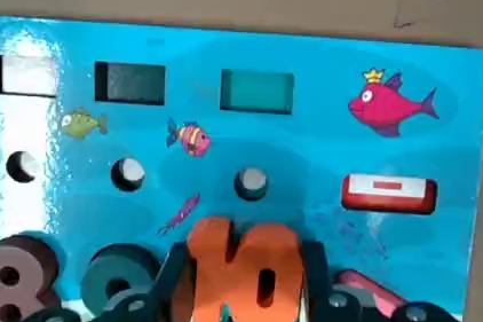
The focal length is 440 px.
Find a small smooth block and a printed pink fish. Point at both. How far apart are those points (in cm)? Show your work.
Small smooth block: at (120, 268), depth ≈ 15.7 cm
Printed pink fish: at (380, 108), depth ≈ 15.7 cm
Difference in the image plane ≈ 10.8 cm
Depth difference = 15.7 − 15.7 = 0.0 cm
Total distance = √(difference in the image plane² + depth difference²) = √(10.8² + 0.0²) = 10.8 cm
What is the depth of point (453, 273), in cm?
16.3
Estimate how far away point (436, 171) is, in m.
0.159
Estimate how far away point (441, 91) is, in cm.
15.5
